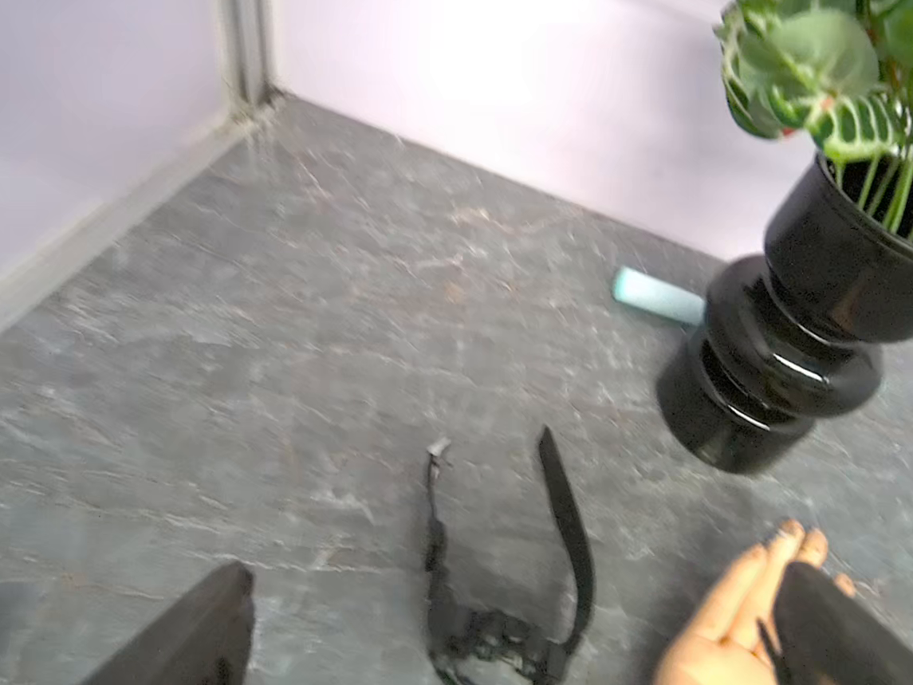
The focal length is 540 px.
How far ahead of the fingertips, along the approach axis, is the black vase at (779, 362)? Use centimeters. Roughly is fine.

18 centimeters

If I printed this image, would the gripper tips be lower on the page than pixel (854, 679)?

no

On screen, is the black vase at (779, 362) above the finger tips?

yes

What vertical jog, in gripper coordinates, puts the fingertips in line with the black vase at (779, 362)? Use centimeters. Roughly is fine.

8 centimeters down

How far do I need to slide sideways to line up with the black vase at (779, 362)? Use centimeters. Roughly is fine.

15 centimeters to the right

